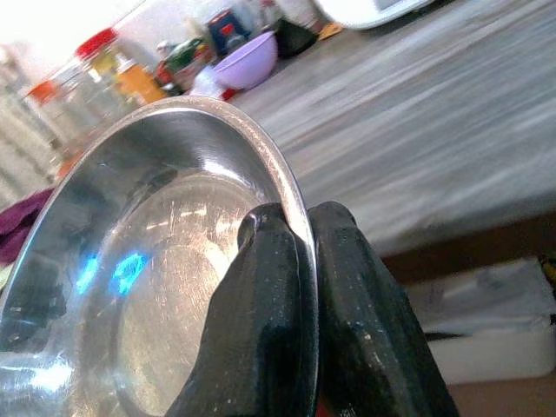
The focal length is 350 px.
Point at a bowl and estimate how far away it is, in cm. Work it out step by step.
Location: (249, 64)
Edges: (222, 83), (277, 47)
Apparent size = √((277 − 222)² + (83 − 47)²) = 66 px
Real size ≈ 13.3 cm
Distance = focal length × real size / apparent size = 350 × 13.3 / 66 = 70.5 cm
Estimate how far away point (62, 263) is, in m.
0.17
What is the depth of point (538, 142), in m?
0.20
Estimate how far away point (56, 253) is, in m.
0.17
